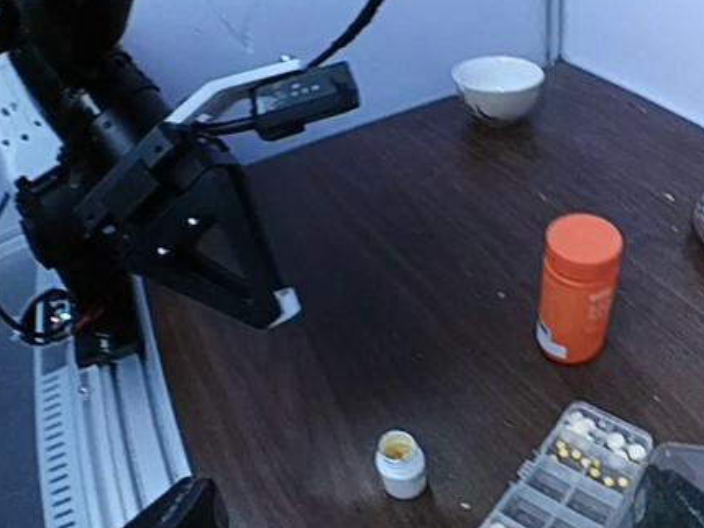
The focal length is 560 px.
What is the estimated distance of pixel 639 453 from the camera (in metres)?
0.328

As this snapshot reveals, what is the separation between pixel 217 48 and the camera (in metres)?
0.663

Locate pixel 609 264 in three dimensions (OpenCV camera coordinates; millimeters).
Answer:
(166, 3, 334)

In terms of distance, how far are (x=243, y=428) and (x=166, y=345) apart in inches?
4.88

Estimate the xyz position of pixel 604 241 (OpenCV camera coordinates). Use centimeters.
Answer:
(16.5, -1.3, 34.0)

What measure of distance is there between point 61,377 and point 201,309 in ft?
0.494

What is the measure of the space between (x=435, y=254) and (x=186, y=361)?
247 mm

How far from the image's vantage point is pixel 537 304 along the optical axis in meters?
0.453

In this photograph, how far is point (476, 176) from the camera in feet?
2.001

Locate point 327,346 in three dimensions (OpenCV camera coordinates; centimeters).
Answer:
(-2.1, 6.8, 45.6)

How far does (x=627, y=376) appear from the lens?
381mm

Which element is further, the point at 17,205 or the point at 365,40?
the point at 365,40

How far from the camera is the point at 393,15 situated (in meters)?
0.734

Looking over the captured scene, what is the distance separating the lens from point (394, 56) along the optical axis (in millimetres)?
771

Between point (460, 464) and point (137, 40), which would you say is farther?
point (137, 40)

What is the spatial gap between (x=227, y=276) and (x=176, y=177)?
59mm

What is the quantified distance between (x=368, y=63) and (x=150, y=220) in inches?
23.10

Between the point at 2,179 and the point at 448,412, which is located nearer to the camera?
the point at 448,412

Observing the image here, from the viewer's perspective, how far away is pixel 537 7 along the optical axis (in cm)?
81.9

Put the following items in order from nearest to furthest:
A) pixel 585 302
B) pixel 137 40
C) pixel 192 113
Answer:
pixel 192 113
pixel 585 302
pixel 137 40

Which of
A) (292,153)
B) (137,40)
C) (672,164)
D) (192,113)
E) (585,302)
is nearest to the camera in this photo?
(192,113)

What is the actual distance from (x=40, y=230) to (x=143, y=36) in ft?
1.023

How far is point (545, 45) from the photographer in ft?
2.843
